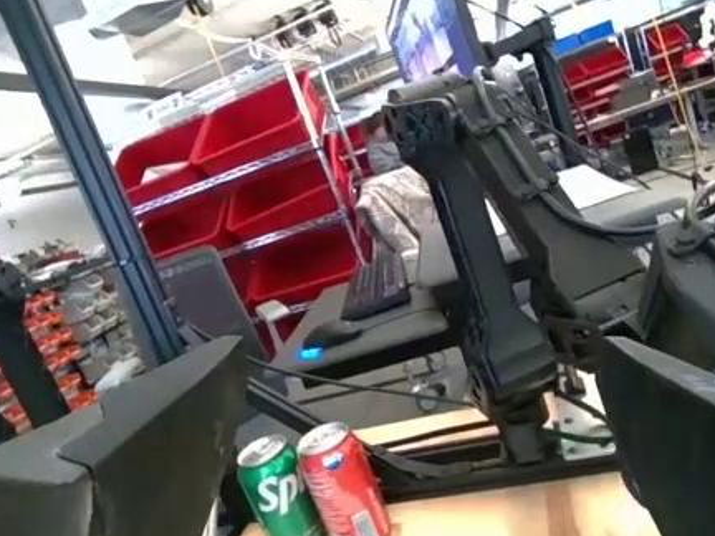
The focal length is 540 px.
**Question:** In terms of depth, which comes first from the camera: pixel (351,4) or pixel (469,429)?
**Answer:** Pixel (469,429).

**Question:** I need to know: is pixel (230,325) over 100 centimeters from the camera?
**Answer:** Yes.

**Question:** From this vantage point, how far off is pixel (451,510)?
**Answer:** Around 56 centimeters.

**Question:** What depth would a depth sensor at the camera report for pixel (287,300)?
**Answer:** Around 261 centimeters.

